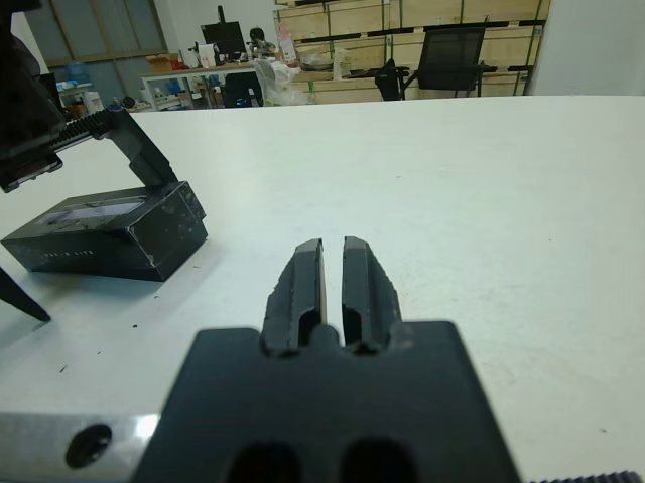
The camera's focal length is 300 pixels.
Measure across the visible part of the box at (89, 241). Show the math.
True size ≈ 12.1 cm
Edges: (12, 252), (203, 226)
Size in the image = √((203 − 12)² + (252 − 226)²) = 193 px
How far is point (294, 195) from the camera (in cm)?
25.9
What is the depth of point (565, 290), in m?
0.141
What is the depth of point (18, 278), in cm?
18.9
